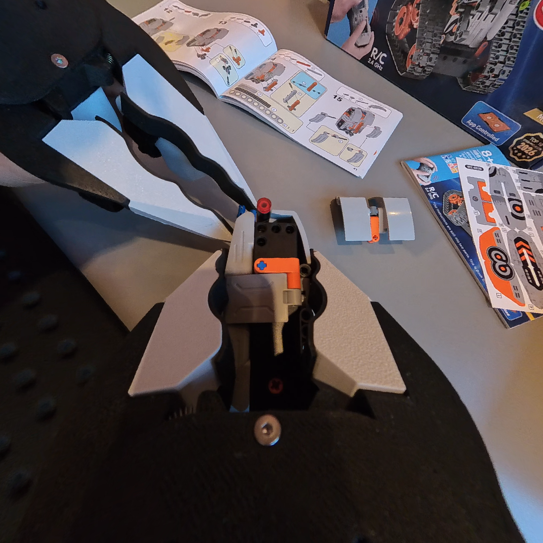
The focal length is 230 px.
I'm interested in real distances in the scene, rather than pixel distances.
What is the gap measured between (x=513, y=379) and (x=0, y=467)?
33.1 centimetres

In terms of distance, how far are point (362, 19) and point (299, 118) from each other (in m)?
0.162

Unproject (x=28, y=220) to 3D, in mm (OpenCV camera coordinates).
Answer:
(-189, -40, 177)

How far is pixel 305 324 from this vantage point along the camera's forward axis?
11.4cm

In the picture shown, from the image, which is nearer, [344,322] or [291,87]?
[344,322]

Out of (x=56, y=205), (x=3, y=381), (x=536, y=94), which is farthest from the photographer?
(x=536, y=94)

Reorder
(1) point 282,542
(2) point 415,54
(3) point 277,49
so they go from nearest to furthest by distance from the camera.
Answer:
(1) point 282,542, (2) point 415,54, (3) point 277,49

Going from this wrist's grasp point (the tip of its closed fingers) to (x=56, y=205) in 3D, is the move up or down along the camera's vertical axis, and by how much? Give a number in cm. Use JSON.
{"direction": "up", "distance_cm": 4.3}

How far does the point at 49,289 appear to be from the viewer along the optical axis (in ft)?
0.497

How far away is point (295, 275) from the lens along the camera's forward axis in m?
0.115

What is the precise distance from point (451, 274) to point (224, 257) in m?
0.205

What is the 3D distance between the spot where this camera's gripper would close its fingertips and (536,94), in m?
0.310

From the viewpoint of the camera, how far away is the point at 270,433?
5.2 centimetres

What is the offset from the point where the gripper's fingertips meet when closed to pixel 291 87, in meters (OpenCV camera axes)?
(0.025, -0.203, 0.115)

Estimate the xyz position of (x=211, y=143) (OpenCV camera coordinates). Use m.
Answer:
(-0.036, -0.077, 0.138)

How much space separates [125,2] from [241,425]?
20.41 inches

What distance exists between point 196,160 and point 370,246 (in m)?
0.159

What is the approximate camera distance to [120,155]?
0.115 meters

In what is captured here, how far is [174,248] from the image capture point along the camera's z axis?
19.1cm

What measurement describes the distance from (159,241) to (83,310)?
7.3 centimetres

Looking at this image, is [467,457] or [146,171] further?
[146,171]

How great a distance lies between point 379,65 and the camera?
299mm

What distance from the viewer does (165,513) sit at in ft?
0.130

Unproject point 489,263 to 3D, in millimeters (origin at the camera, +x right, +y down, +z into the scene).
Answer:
(201, -7, 210)

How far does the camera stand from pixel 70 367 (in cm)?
13.5

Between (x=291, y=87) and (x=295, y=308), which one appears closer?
(x=295, y=308)

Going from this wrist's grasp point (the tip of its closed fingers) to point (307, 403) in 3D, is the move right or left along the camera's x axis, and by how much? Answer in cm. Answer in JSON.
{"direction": "right", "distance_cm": 1.8}
